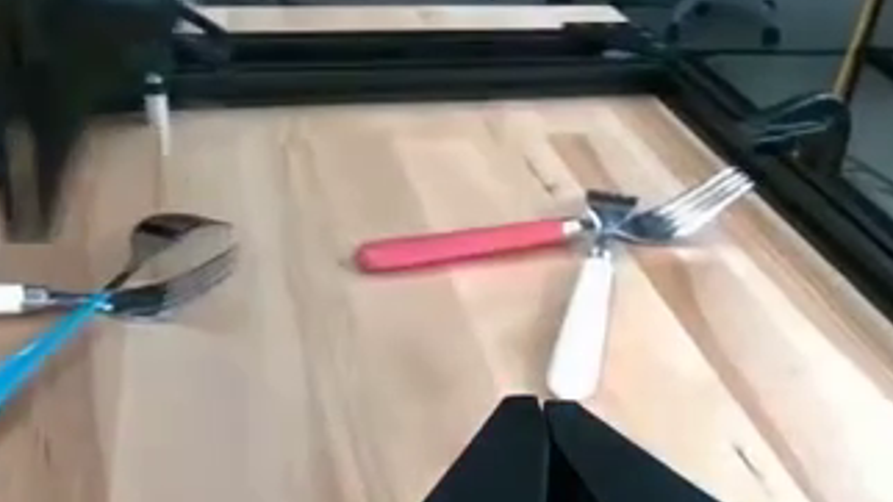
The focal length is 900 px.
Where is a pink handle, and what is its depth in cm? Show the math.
Location: (409, 251)
Edges: (356, 259), (576, 232)
Apparent size = sqrt((576 - 356)^2 + (259 - 232)^2) = 222 px
Real size: about 10.4 cm
Depth = focal length * real size / apparent size = 900 * 10.4 / 222 = 42.2 cm
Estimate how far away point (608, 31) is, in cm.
62.6
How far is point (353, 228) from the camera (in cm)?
42.1
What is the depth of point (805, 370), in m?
0.358
